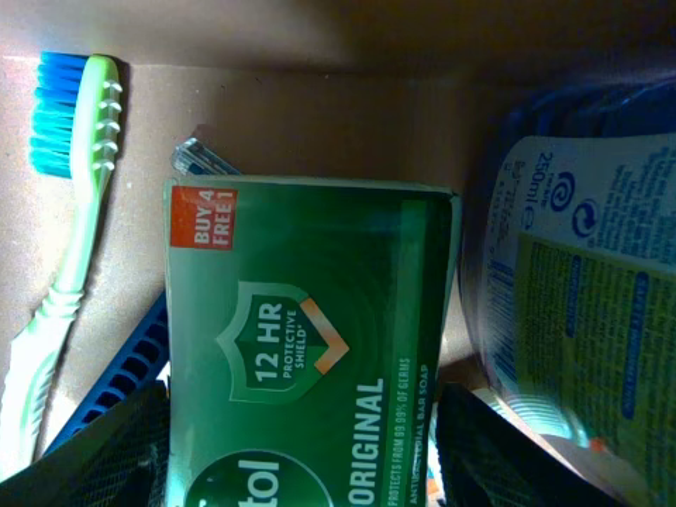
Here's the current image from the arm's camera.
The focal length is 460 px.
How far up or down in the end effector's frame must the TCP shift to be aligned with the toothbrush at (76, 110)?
5.7 cm up
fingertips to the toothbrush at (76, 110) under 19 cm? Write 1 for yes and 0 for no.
1
